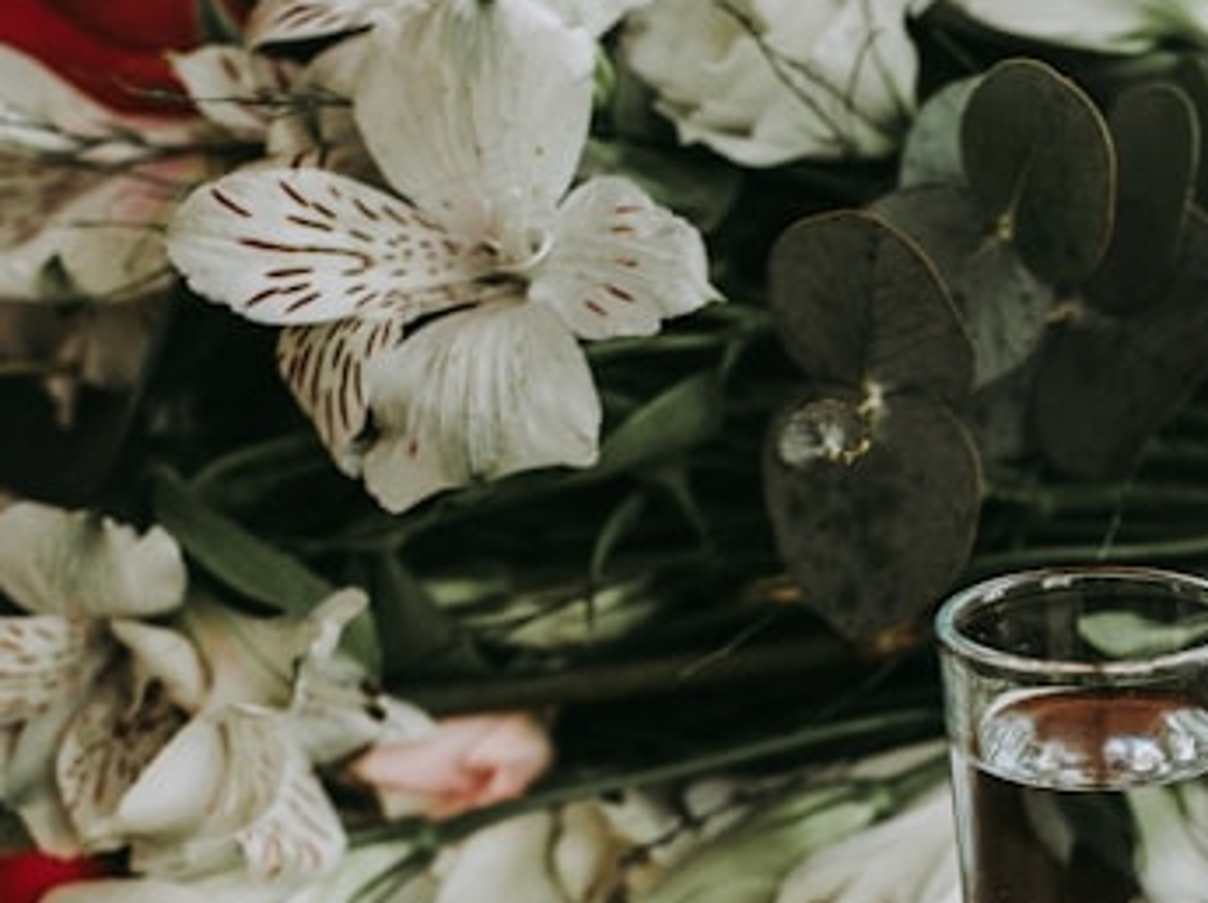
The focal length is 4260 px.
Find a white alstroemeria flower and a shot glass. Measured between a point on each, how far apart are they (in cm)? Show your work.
White alstroemeria flower: at (453, 253), depth ≈ 59.2 cm
Shot glass: at (1097, 894), depth ≈ 57.2 cm
Gap across the image ≈ 12.7 cm
Depth gap = 59.2 - 57.2 = 2.0 cm
Straight-line distance = sqrt(gap across the image^2 + depth gap^2) = sqrt(12.7^2 + 2.0^2) = 12.9 cm
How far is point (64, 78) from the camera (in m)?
0.66
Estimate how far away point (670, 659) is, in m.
0.67
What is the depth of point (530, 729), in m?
0.66
